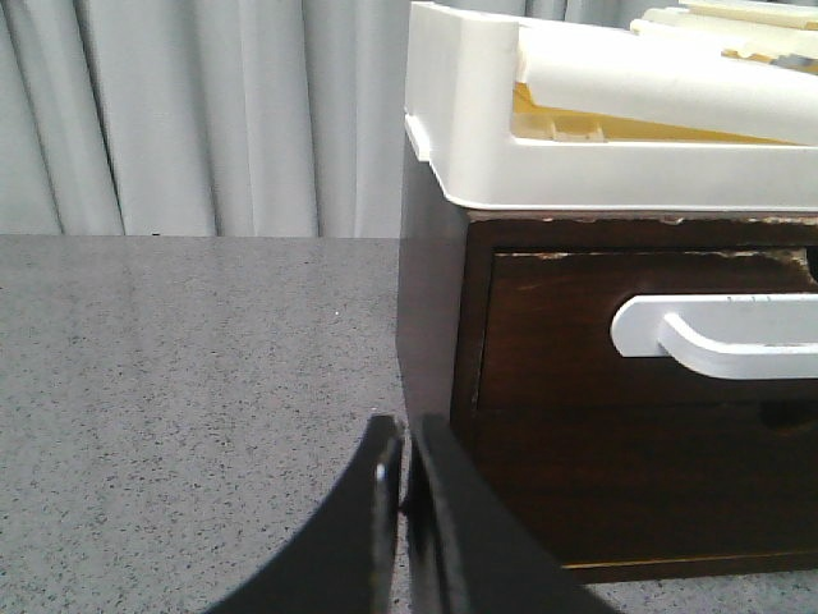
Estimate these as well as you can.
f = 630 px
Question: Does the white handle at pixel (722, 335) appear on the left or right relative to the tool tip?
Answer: right

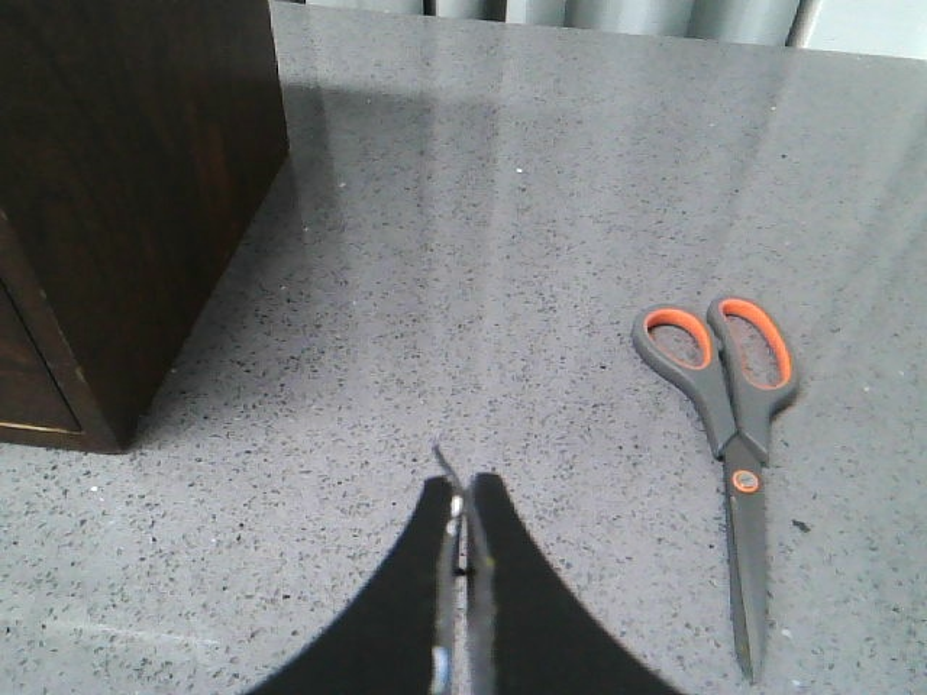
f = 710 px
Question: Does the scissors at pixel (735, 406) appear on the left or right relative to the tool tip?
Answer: right

